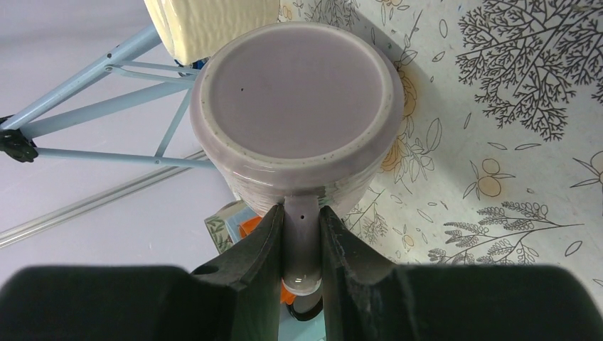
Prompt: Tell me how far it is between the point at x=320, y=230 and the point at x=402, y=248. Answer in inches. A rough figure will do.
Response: ~5 in

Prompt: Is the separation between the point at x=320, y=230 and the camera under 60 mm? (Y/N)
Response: N

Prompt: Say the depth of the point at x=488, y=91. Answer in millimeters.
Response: ~125 mm

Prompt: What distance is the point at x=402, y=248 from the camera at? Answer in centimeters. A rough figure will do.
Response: ~23 cm

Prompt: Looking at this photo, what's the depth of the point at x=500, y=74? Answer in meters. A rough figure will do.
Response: ~0.12 m

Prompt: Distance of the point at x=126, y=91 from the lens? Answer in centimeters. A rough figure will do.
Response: ~65 cm

